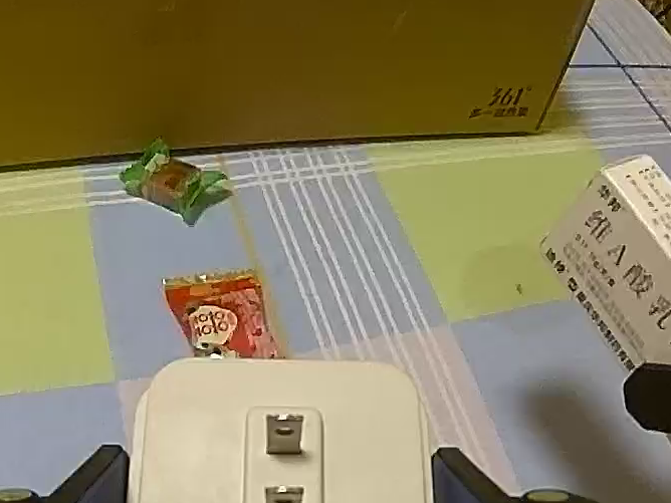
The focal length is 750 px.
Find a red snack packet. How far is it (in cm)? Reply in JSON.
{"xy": [220, 319], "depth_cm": 31.9}
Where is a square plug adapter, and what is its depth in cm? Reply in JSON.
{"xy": [280, 496], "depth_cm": 13.2}
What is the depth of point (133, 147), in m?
0.369
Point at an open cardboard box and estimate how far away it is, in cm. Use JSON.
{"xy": [242, 64], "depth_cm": 34.0}
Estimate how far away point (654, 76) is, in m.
0.489
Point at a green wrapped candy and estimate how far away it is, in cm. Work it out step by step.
Pixel: (174, 178)
Endpoints: (131, 160), (216, 203)
Span in pixels = √((216 - 131)² + (203 - 160)²) = 95 px
Actual span ≈ 4.7 cm
Depth = focal length × actual span / span in pixels = 750 × 4.7 / 95 = 37.1 cm
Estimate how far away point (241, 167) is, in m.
0.382
